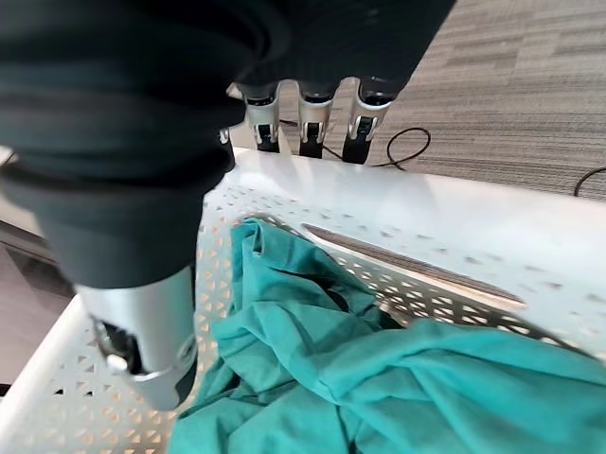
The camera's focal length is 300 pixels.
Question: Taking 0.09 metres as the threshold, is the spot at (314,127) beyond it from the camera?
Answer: yes

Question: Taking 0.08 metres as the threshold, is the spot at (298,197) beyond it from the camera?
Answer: yes

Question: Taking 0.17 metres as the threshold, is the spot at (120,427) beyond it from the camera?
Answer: yes

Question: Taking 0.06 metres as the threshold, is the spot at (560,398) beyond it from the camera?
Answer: yes

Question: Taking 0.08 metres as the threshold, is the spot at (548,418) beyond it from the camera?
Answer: yes

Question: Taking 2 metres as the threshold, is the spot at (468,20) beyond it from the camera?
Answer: no

